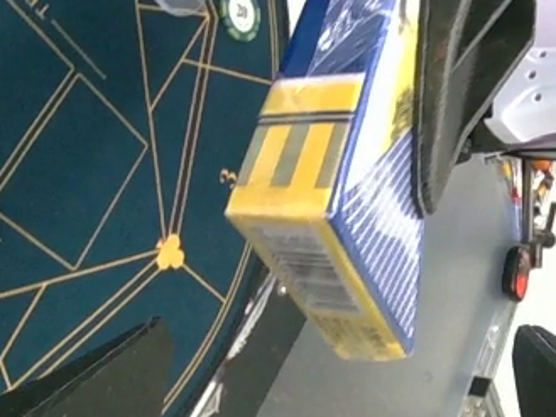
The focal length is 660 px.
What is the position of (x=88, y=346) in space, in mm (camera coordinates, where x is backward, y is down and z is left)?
(-386, 79, 106)

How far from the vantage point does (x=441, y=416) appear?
80.3cm

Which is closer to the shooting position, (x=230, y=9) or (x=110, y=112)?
(x=110, y=112)

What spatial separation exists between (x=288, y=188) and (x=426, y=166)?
6.0 centimetres

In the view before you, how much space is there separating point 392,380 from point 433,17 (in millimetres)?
587

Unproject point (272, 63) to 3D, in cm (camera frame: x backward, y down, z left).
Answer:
(-51.5, -10.9, 0.2)

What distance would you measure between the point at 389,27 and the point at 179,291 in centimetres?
33.0

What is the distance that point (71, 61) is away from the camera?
0.38 meters

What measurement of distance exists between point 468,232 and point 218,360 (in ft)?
1.59

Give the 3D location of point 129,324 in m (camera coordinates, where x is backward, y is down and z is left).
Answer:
(-0.409, 0.071, 0.088)

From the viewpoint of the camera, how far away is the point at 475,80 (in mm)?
196

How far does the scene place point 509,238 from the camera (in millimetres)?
999

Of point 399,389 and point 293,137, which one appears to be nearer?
point 293,137

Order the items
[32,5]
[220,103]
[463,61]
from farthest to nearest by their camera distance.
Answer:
[220,103] → [32,5] → [463,61]

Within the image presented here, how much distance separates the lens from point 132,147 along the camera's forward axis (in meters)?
0.41

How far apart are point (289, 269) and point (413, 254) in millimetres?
46

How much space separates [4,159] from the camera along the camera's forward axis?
1.135 feet

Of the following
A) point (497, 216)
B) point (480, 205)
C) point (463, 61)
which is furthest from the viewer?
point (497, 216)

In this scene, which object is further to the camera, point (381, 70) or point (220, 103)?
point (220, 103)

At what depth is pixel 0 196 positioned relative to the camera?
0.34 m

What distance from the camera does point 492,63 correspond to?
0.20m

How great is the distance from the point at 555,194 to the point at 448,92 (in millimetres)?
1020

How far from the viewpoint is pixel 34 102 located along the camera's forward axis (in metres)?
0.36
